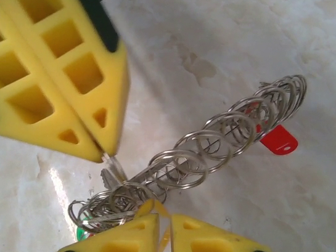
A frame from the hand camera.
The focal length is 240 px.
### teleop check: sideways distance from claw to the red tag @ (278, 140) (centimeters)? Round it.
10 to the right

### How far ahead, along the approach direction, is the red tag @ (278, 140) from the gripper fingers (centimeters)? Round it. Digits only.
12

